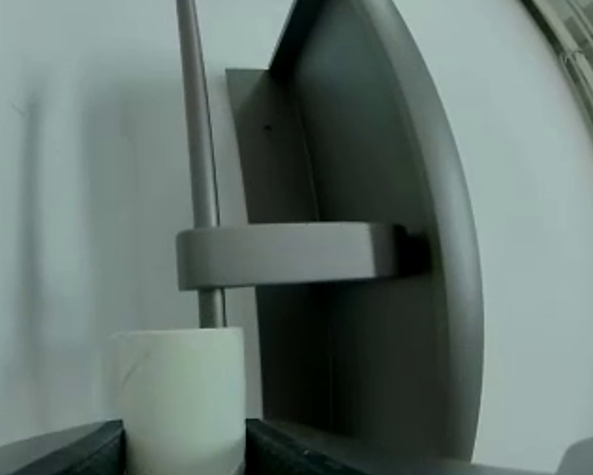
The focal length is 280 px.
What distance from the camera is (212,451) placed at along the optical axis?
0.07m

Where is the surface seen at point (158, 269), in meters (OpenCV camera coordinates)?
(-0.073, 0.016, 0.139)

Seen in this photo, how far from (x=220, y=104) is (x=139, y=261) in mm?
114

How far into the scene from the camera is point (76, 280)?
0.12m

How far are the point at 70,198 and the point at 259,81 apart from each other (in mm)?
141

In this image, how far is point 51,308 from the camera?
0.356 ft

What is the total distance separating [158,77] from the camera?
0.17 metres

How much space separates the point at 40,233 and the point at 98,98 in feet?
0.32

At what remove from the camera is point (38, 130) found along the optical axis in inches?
4.90

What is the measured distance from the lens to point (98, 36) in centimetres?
15.8

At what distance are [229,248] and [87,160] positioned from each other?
0.12m

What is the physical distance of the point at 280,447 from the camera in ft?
0.22

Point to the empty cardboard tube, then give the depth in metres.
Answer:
(182, 421), 0.063 metres

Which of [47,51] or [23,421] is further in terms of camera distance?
[47,51]

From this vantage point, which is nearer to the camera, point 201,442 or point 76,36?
point 201,442

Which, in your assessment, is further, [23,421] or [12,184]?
[12,184]

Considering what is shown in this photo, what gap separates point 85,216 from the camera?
0.421ft

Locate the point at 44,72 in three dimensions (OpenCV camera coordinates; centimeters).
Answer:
(-15.7, -12.6, 13.4)
